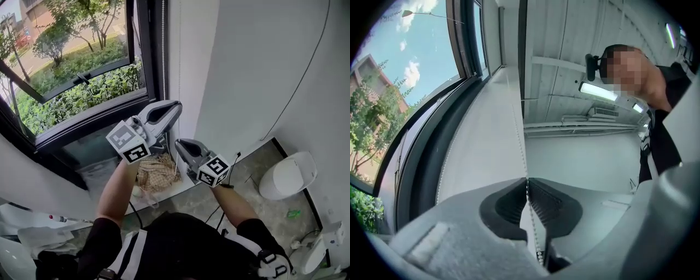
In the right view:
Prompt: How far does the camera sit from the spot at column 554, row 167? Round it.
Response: 1.6 m.

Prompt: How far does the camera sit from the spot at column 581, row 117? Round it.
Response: 1.9 m.

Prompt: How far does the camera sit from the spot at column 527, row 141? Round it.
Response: 1.9 m.

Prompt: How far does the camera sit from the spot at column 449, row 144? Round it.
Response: 0.2 m.

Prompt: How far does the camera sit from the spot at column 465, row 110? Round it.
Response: 0.3 m.

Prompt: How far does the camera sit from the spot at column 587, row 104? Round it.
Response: 1.6 m.

